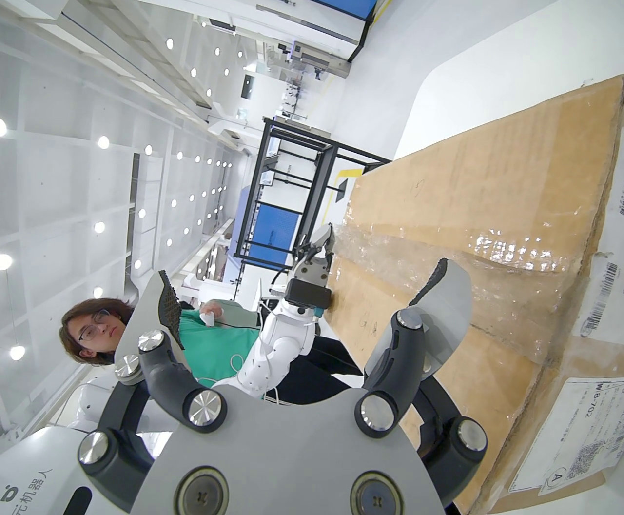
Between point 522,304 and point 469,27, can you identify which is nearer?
point 522,304

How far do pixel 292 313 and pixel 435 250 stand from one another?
0.309 meters

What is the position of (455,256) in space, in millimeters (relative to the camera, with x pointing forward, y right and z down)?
(167, 116, 8)

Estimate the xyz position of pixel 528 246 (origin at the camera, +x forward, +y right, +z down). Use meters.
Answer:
(0.119, 0.127, 0.001)

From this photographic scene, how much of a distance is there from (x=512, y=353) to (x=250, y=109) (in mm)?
6429

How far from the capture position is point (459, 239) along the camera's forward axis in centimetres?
16.7

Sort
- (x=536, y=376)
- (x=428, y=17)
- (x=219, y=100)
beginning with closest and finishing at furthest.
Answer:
(x=536, y=376), (x=428, y=17), (x=219, y=100)

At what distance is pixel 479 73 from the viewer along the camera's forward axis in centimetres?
36.4

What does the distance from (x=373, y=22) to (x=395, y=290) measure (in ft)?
15.761

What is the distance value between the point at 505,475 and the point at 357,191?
0.345m

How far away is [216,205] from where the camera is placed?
21.333ft

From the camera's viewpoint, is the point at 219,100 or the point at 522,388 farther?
the point at 219,100

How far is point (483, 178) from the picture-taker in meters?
0.154

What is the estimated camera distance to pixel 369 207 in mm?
327

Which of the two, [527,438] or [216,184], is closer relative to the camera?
[527,438]

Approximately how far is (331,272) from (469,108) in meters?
0.371

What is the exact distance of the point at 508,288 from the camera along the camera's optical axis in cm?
12.6

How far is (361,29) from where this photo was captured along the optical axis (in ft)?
11.253

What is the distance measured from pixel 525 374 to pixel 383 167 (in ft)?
0.863

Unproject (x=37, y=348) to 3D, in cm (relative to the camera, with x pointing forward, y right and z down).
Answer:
(353.6, -420.3, 168.1)

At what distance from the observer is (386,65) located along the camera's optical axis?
2561 millimetres

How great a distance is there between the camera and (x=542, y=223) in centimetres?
11.3

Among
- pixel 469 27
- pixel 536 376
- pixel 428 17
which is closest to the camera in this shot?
pixel 536 376
